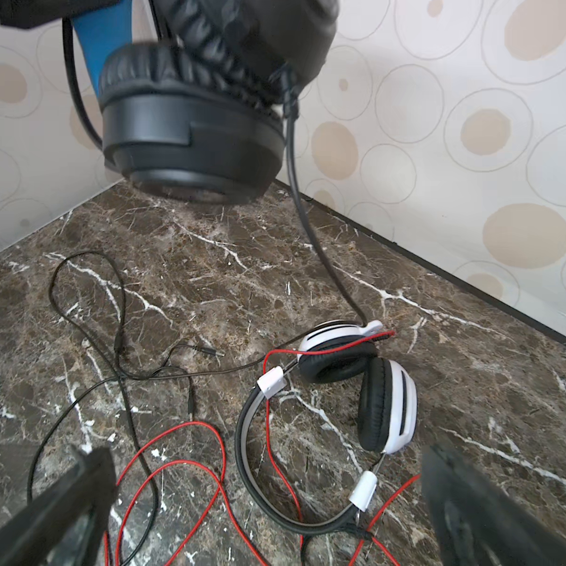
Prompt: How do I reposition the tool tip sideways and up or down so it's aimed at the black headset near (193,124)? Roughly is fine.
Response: Left: 3 cm, then up: 8 cm

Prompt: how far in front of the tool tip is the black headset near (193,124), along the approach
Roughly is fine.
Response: 10 cm

